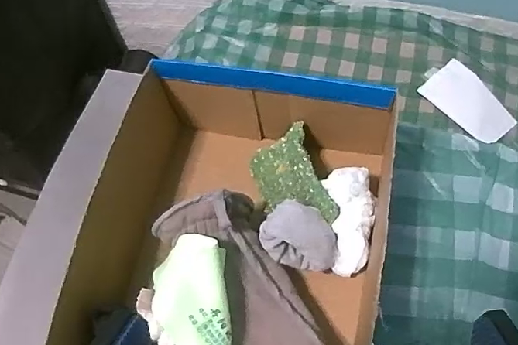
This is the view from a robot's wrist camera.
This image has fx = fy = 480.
Is the grey sock located at (x=300, y=238) narrower than a width of 1.9 inches? (yes/no)
Answer: No.
Measured against the white paper slip, does the cardboard box located at (x=226, y=144) sit left or right in the frame?
Answer: Left.
would the light green cloth located at (x=203, y=322) travel farther from the camera or closer to it on its way to the cardboard box located at (x=226, y=144)?
Answer: Farther.
Picture-wise, does getting the light green cloth located at (x=203, y=322) to the white paper slip require moving it down or up?
Answer: Up.
